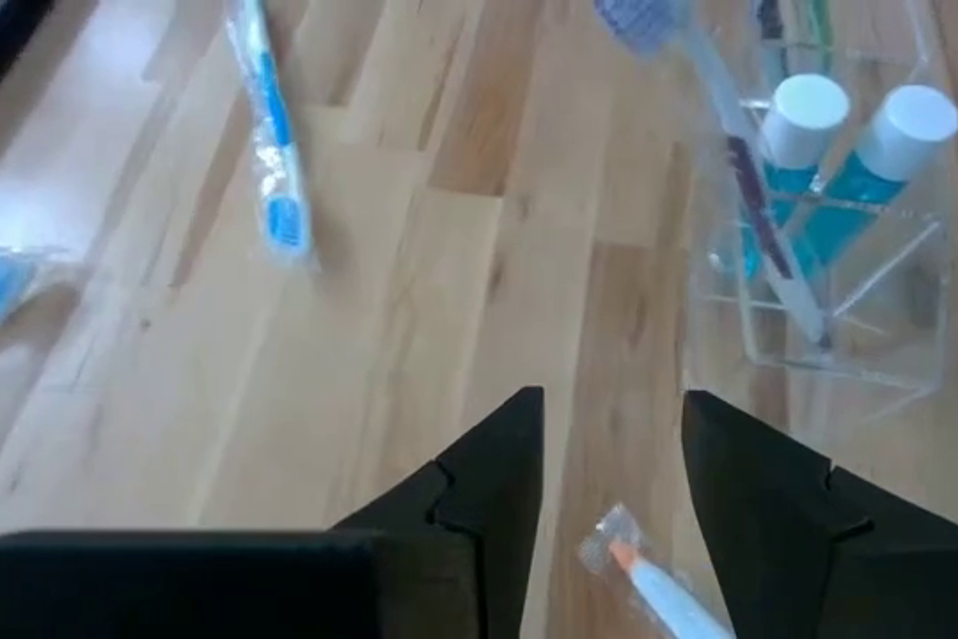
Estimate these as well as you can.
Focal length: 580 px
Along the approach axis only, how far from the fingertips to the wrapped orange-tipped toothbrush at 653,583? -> around 6.7 cm
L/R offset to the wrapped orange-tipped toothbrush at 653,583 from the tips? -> 2.2 cm to the right
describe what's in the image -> A black two-fingered gripper is over a wood surface with a few plastic-wrapped items, including a blue and white toothbrush, and a clear holder containing a brush and white-capped bottles of blue-green liquid.
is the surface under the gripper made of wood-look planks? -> Yes, it has a wood plank pattern.
